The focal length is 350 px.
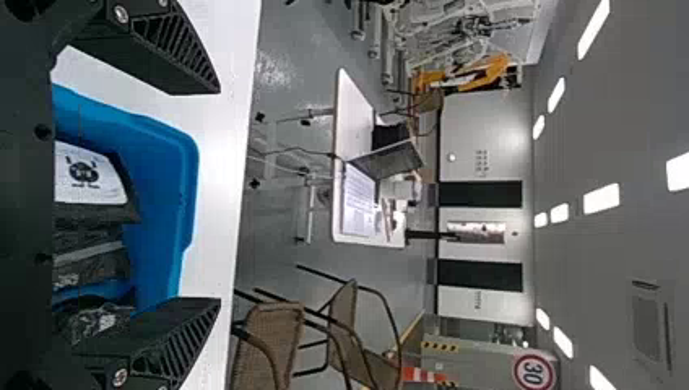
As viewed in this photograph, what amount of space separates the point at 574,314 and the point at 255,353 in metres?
6.086

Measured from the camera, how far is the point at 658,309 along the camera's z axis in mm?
3136

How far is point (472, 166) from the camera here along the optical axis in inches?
383.84

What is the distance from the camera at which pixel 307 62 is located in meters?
2.561

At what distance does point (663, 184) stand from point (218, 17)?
3.957 meters

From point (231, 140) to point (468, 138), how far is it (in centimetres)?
998.0

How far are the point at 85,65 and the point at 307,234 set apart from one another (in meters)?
2.040

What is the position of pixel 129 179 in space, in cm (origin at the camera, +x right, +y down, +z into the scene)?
(-22.3, -1.4, 35.4)

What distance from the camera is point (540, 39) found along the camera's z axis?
6.626 m

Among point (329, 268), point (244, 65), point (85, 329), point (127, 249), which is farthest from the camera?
point (329, 268)

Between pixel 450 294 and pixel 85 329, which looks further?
pixel 450 294

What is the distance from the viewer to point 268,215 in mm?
2055

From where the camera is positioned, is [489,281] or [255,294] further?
[489,281]

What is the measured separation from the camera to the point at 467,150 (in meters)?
9.806

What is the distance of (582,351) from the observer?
5193 mm

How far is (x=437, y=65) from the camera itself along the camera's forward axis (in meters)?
5.840

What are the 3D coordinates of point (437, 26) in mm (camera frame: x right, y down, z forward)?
(1197, -2271, 4783)

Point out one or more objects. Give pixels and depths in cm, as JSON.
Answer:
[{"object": "labelled black package", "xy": [121, 192], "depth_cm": 33.3}]
